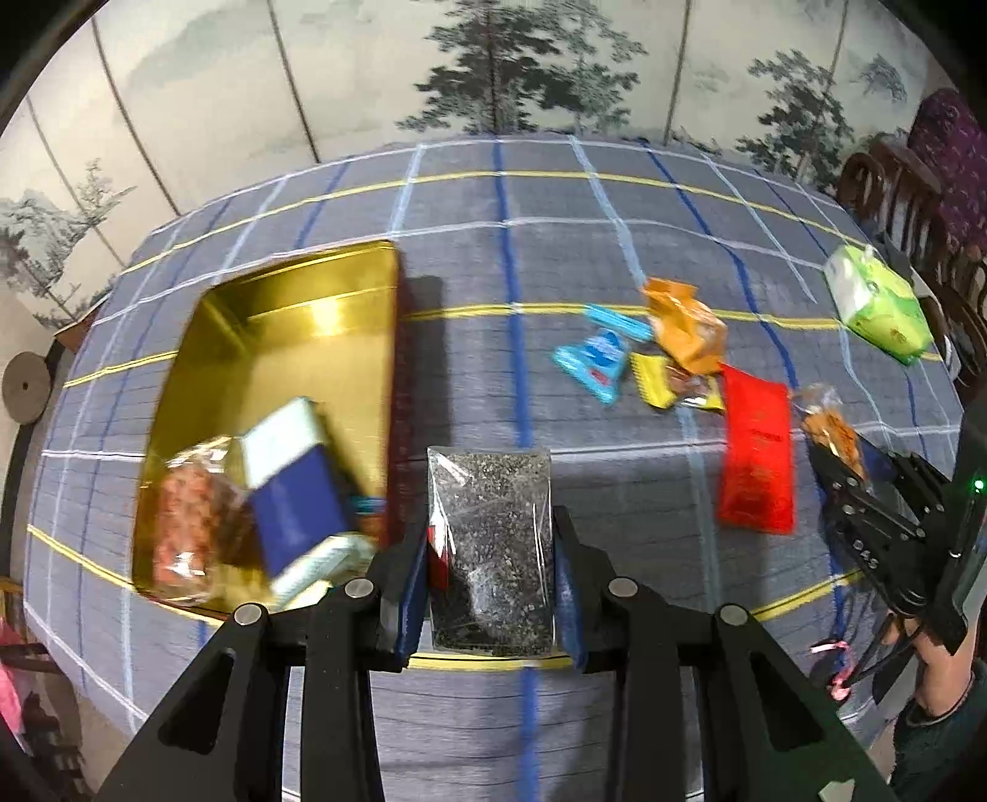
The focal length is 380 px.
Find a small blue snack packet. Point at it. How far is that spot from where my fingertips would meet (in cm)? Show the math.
Where the fingertips would meet: at (491, 518), depth ≈ 13.1 cm
Small blue snack packet: at (598, 360), depth ≈ 21.5 cm
Forward = object depth - fingertip depth = 21.5 - 13.1 = 8.4 cm
Right of the fingertips ≈ 6.2 cm
Down from the fingertips ≈ -6.9 cm
Total distance = √(forward² + right² + down²) = √(8.4² + 6.2² + (-6.9)²) = 12.5 cm
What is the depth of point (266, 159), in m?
0.726
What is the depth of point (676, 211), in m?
0.320
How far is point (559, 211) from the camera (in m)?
0.315
